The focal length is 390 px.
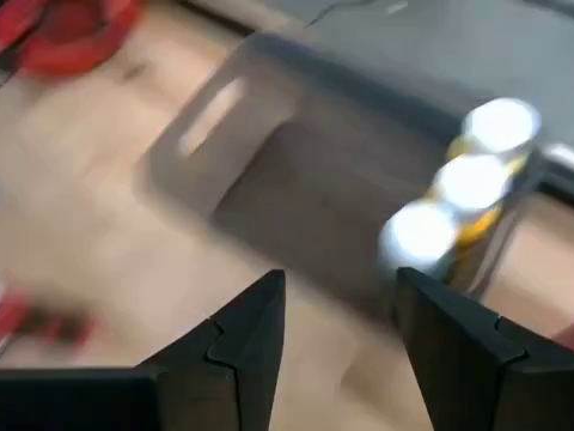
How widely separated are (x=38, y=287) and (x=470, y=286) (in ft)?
1.035

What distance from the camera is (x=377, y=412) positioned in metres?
0.227

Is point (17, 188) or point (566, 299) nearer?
point (566, 299)

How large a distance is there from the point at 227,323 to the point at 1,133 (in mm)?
424

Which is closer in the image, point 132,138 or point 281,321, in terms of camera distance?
point 281,321

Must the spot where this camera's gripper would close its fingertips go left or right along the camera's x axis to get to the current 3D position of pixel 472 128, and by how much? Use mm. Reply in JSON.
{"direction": "right", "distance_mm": 68}

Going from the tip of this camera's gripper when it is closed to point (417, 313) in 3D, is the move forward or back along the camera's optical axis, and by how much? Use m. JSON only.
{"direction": "back", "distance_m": 0.022}

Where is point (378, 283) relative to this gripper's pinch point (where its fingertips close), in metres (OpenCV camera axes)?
(0.044, 0.027, 0.148)

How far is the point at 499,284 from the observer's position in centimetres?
23.9

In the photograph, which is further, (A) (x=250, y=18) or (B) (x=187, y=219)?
(A) (x=250, y=18)

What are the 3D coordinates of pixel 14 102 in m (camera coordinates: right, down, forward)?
(-0.274, -0.114, 0.404)

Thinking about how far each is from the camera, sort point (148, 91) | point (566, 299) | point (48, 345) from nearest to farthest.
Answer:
point (566, 299) < point (48, 345) < point (148, 91)

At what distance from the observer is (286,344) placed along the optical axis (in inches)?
9.96

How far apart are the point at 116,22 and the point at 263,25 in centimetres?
14.5

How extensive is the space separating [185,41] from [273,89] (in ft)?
0.394

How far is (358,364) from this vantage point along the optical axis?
240mm

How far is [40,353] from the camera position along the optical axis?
28.5 centimetres

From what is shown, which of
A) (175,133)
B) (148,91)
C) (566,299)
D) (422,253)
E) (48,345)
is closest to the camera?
(422,253)

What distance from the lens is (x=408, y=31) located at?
349 millimetres

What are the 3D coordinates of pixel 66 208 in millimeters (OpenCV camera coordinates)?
(-185, -5, 335)

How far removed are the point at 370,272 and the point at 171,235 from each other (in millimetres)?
153

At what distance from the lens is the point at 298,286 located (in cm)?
26.7

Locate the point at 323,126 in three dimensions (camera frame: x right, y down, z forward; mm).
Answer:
(30, -73, 316)

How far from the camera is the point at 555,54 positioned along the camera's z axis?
31.0cm

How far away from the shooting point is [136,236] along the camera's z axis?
1.016 ft

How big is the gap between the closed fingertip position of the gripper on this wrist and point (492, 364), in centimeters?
5.2

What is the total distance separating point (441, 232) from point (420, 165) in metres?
0.137
